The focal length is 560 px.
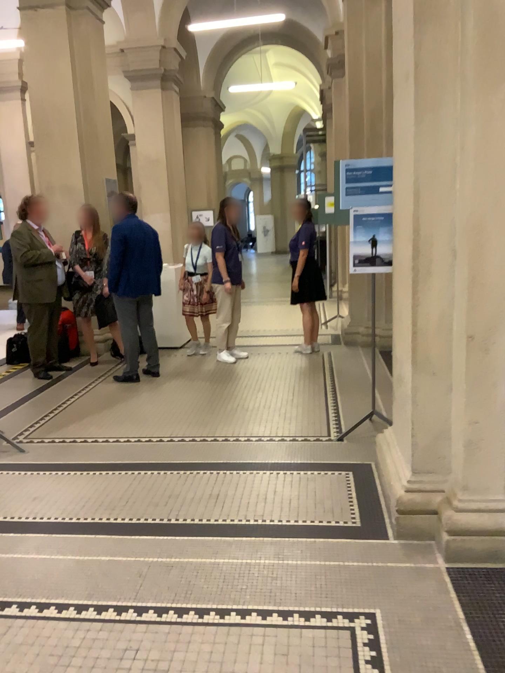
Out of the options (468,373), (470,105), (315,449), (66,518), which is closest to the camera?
(470,105)

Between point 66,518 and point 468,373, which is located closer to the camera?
point 468,373

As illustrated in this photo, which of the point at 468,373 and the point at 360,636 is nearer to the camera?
the point at 360,636

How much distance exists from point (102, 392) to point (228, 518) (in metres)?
2.49

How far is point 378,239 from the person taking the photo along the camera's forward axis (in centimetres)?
362

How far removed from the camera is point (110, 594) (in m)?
2.21

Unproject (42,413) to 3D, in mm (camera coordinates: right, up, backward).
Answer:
(-1659, -663, -4453)

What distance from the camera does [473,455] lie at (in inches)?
92.4

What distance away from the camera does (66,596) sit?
86.6 inches

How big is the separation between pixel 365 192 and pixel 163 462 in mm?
2131

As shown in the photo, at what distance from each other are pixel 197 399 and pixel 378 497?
2.13 m

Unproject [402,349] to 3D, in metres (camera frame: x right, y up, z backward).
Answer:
(0.69, -0.09, -2.56)

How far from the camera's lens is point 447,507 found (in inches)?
97.2

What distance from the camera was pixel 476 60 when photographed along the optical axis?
210 centimetres

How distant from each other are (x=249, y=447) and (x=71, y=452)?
119cm

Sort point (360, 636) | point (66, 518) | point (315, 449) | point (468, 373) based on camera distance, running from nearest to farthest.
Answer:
point (360, 636) → point (468, 373) → point (66, 518) → point (315, 449)

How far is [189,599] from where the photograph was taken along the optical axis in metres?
2.18

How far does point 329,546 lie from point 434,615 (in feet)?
1.87

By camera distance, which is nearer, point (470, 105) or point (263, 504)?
point (470, 105)

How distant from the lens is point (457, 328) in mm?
2311

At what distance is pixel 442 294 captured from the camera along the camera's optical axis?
7.75ft

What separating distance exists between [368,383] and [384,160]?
212 centimetres

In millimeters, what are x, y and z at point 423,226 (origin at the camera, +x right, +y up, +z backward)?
(729, 436, -2379)
